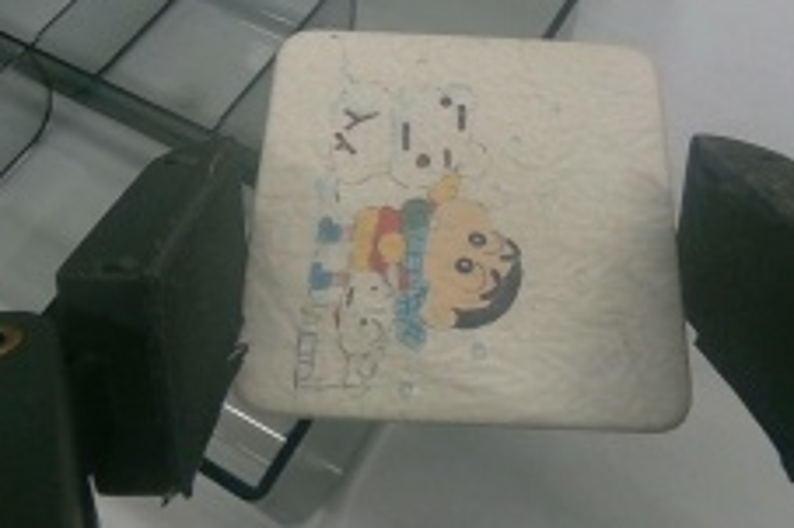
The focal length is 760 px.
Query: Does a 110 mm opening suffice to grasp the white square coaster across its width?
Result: Yes.
